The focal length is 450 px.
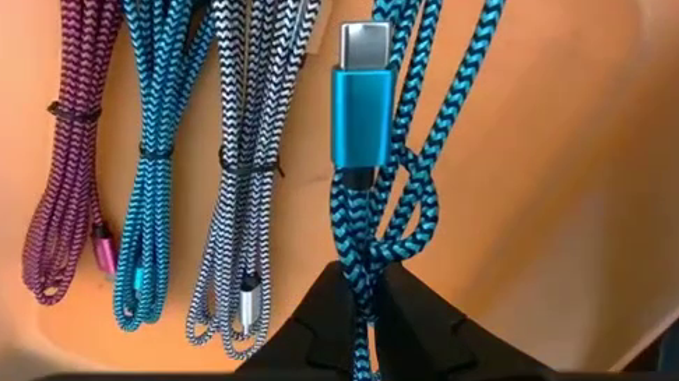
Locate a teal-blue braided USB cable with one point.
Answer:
[386,212]

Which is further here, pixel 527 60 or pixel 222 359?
pixel 222 359

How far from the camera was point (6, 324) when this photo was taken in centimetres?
18.7

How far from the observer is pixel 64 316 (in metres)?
0.196

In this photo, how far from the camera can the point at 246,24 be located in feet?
0.433

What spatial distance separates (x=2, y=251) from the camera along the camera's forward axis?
17.9 centimetres

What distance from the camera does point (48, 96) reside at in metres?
0.164

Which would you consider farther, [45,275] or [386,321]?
[45,275]

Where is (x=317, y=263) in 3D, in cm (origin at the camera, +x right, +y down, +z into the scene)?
(-0.9, 3.0, 18.4)

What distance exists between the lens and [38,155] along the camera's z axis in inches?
6.90

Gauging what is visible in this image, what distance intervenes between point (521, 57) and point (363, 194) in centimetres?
8.6

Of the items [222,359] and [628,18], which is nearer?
[628,18]

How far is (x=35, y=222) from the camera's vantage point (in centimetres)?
16.0

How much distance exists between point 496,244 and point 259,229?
87 millimetres

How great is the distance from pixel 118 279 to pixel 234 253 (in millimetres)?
47

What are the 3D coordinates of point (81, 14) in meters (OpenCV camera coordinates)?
(-0.076, -0.052, 0.129)

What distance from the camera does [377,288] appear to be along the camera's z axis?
90 mm

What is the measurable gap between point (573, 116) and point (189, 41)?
0.409 ft
